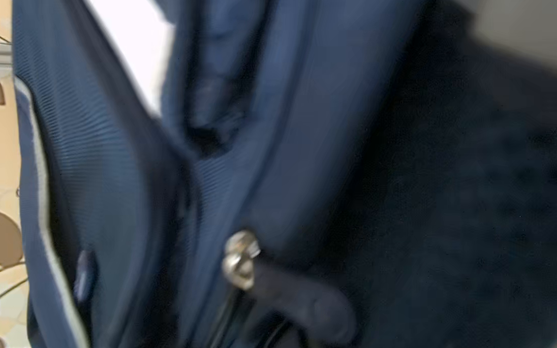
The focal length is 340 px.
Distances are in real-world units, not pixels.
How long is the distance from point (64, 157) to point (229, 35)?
0.130m

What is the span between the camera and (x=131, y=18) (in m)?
0.106

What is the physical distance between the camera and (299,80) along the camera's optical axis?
2.44 inches

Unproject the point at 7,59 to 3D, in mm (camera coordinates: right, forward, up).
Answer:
(-538, 730, 213)

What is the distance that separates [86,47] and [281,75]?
0.320 feet

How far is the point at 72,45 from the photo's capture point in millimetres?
135

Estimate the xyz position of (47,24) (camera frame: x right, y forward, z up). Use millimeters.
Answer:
(-103, 164, 63)

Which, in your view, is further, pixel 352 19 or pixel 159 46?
pixel 159 46

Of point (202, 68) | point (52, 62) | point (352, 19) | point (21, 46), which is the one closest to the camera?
point (352, 19)

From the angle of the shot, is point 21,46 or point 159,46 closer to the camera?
point 159,46

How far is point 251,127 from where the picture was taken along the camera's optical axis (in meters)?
0.074

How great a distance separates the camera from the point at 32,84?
0.197 m

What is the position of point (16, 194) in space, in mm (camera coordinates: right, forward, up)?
(-516, 715, -40)

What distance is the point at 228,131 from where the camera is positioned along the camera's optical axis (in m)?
0.080

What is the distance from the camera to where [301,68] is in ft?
0.201

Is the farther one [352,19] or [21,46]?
[21,46]

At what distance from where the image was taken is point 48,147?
0.596 feet

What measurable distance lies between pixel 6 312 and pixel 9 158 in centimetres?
27.5

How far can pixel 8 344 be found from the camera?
66.5cm

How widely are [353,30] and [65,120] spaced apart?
0.143m

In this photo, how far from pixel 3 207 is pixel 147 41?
78.4 centimetres

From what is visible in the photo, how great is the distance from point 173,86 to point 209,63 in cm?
1.1

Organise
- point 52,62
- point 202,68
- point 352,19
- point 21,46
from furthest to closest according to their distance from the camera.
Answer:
point 21,46
point 52,62
point 202,68
point 352,19
